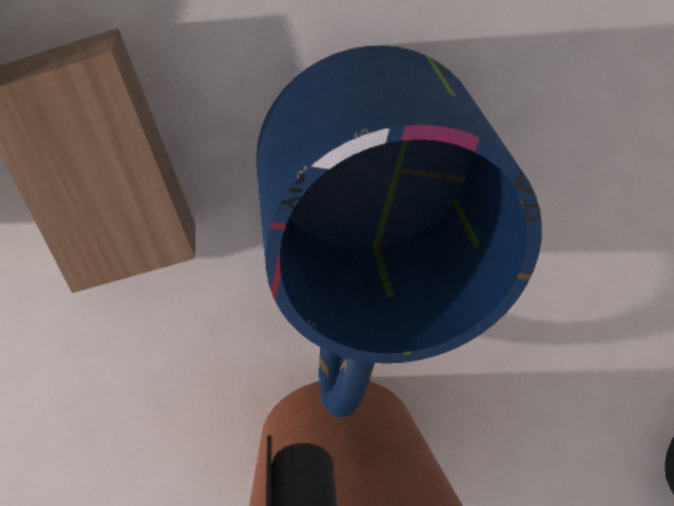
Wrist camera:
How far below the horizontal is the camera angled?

58 deg

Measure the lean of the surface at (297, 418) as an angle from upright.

10 deg

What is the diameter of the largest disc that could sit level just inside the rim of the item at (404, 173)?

0.067 metres

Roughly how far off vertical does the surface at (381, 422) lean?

10 deg

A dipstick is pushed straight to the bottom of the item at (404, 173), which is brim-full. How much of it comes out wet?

0.059 metres

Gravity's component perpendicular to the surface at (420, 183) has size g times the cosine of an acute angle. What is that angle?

0 deg

